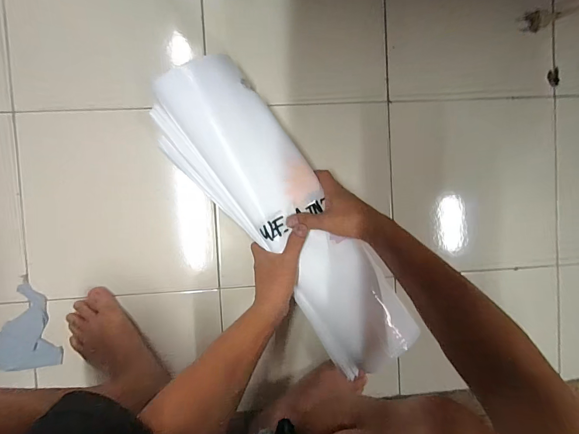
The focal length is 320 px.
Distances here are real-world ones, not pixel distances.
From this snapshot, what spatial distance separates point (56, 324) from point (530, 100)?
2.937 ft

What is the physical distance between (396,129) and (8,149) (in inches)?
24.63

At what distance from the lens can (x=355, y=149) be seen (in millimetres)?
552

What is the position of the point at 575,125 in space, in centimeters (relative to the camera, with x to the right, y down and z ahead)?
(63.9, -20.4, 72.4)

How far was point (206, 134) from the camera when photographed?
46.1 centimetres

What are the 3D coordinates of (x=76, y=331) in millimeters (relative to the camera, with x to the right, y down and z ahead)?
(-332, 178, 504)

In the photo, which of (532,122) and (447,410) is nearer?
(447,410)

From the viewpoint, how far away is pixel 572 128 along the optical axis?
72.8cm

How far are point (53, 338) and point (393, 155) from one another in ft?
2.079

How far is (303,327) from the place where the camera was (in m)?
0.548

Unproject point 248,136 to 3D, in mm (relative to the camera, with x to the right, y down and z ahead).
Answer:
(-59, -115, 464)

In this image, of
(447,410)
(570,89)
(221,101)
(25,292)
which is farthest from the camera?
(570,89)

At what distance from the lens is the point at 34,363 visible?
51.5 centimetres

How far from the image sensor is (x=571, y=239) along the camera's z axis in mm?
694

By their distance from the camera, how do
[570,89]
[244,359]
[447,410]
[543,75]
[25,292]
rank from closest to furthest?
[447,410]
[244,359]
[25,292]
[543,75]
[570,89]

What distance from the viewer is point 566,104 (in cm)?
73.7

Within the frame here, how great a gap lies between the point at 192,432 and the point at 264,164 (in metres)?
0.325

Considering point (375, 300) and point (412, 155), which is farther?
point (412, 155)

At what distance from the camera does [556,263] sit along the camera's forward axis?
0.571 m

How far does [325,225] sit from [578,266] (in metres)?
0.631

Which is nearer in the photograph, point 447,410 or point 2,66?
point 447,410

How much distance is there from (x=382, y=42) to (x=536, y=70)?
0.923 ft

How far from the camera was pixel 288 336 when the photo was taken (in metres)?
0.548
